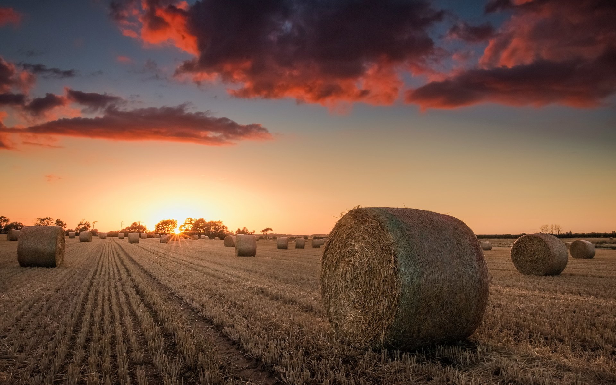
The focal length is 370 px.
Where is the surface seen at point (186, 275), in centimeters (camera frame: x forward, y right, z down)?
(1341, -441, 303)

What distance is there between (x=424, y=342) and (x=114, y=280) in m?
10.7

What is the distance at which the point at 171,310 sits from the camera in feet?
25.5

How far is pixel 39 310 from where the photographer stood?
25.9 ft

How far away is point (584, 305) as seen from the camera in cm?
788

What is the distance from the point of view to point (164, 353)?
5266mm

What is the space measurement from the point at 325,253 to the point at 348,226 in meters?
0.85

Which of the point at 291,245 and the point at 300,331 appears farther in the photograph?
the point at 291,245

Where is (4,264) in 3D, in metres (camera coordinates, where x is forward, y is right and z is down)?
(16.80, -13.82, 3.30)

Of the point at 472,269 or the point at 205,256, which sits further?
the point at 205,256

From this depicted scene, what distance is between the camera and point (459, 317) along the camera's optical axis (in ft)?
18.0

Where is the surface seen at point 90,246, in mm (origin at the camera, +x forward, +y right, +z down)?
(37469, -22081, 5467)

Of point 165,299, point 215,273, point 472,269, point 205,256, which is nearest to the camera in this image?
point 472,269

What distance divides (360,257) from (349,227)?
690 millimetres

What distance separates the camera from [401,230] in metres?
5.75

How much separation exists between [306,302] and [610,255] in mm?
27301

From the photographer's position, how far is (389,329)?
17.3ft

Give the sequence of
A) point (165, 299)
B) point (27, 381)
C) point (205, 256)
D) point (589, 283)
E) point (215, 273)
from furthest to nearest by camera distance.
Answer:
point (205, 256) > point (215, 273) > point (589, 283) > point (165, 299) > point (27, 381)

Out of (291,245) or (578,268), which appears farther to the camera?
(291,245)

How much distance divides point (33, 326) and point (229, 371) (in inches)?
167

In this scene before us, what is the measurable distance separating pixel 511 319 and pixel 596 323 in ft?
4.49

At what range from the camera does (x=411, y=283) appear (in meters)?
5.29

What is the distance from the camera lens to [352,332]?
19.6 ft
